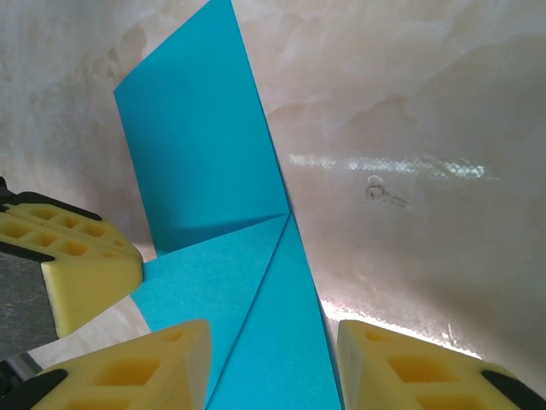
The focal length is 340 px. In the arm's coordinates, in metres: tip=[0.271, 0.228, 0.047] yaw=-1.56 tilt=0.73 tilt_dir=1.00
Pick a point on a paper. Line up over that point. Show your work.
Paper: at (205, 145)
Going straight down, the gripper lands at: (336, 297)
Error right in the picture ≈ -0.066 m
Error up in the picture ≈ 0.060 m
Picture right, in the arm's axes = (cos(yaw), sin(yaw)) = (cos(-1.56), sin(-1.56)) = (0.011, -1.000)
Picture up, in the arm's axes = (-sin(yaw), cos(yaw)) = (1.000, 0.011)
Move = error right × picture right + error up × picture up = -0.066 × (0.011, -1.000) + 0.060 × (1.000, 0.011) = (0.059, 0.067) m
Goal = tip + move = (0.271, 0.228) + (0.059, 0.067) = (0.330, 0.295) m
Length of the move = √(0.059² + 0.067²) = 0.089 m
Lined up already (within 0.02 m)? 0.089 ≥ 0.02, so no
